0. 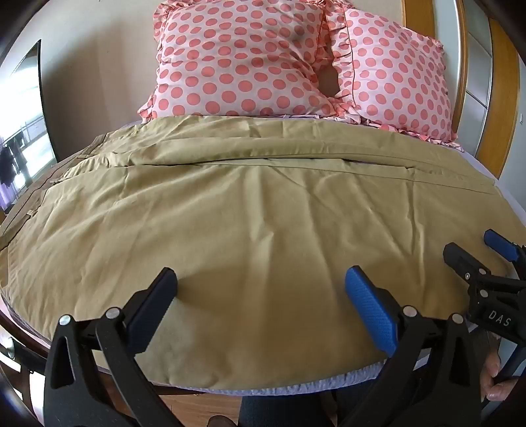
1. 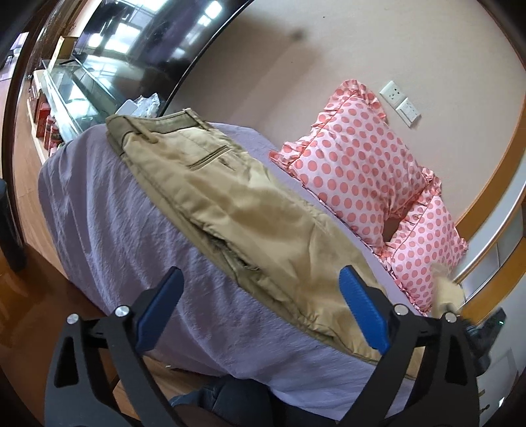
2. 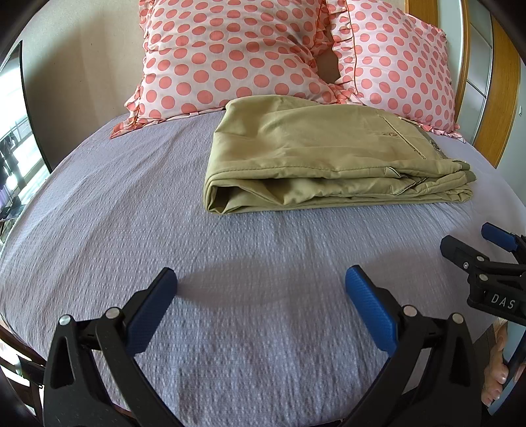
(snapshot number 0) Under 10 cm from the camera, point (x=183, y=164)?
No.
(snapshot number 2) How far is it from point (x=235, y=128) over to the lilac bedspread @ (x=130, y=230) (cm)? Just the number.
15.6
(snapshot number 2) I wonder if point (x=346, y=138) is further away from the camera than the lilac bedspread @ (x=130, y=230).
Yes.
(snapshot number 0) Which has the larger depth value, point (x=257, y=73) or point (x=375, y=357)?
point (x=257, y=73)
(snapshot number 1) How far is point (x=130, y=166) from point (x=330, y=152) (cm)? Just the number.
50.1
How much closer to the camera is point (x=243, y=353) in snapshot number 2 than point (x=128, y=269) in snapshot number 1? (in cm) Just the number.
8.3
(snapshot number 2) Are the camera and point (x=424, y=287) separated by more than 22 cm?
No.
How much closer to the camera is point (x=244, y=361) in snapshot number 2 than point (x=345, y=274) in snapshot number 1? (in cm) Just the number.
2.2
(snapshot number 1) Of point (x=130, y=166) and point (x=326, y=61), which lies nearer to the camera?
point (x=130, y=166)
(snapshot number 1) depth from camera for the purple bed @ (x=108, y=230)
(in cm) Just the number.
15.3
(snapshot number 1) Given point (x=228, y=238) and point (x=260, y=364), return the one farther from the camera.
point (x=260, y=364)
